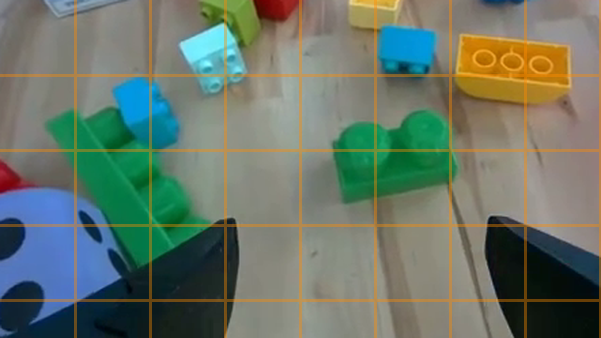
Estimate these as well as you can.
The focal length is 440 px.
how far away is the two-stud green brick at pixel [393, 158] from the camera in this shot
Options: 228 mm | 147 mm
228 mm
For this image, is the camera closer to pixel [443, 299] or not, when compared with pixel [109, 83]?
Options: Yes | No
Yes
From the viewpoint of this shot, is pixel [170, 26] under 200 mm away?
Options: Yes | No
No
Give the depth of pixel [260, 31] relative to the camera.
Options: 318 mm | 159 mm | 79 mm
318 mm
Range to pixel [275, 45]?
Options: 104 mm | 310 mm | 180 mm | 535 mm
310 mm
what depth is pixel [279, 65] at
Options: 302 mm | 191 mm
302 mm
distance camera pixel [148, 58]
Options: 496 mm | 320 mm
320 mm
